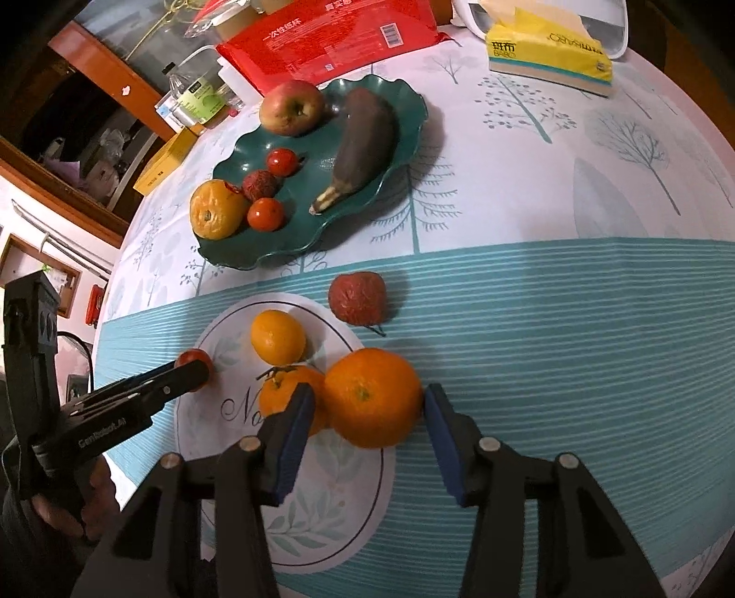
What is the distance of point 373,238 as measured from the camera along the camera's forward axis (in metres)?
0.178

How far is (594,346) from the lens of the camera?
10.9cm

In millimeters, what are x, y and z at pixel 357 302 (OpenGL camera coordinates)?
(-5, 7, -138)

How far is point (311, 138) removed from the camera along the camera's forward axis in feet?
0.787

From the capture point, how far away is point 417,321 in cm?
15.0

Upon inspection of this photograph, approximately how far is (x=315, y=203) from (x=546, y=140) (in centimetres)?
18.5

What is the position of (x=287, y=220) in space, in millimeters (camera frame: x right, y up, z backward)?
(-64, 77, -209)

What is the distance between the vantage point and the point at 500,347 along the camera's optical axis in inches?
5.09

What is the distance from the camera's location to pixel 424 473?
0.124 meters

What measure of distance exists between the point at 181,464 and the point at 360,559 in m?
0.121

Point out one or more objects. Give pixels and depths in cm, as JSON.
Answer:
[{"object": "litchi", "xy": [260, 184], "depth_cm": 20.8}]

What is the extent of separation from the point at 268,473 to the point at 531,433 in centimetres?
11.6

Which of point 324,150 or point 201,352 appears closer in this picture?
point 201,352

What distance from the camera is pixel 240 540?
41 mm

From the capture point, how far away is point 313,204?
18.9cm

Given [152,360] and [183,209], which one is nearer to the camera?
[152,360]

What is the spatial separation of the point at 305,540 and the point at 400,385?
0.124 m

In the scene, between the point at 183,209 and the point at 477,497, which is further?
the point at 183,209
